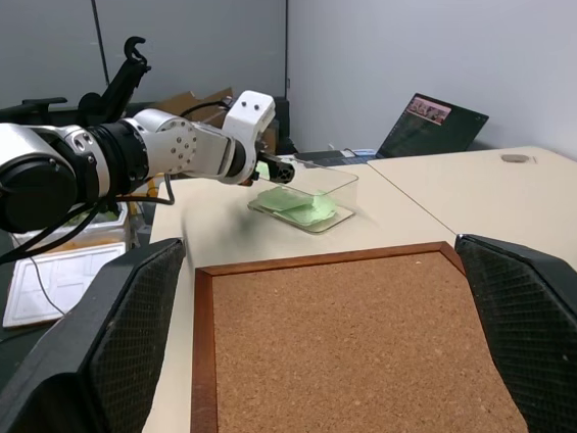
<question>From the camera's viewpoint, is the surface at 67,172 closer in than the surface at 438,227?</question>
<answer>Yes</answer>
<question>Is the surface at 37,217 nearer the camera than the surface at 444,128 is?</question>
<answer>Yes</answer>
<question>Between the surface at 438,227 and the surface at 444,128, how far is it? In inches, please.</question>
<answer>Approx. 24.5 in</answer>
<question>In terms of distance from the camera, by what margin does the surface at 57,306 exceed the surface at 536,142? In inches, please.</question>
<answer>Approx. 22.4 in</answer>
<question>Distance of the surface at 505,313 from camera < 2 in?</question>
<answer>No</answer>
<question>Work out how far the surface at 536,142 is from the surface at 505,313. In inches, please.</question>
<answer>Approx. 39.4 in</answer>
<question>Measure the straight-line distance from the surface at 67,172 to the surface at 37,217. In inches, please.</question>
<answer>Approx. 1.5 in</answer>
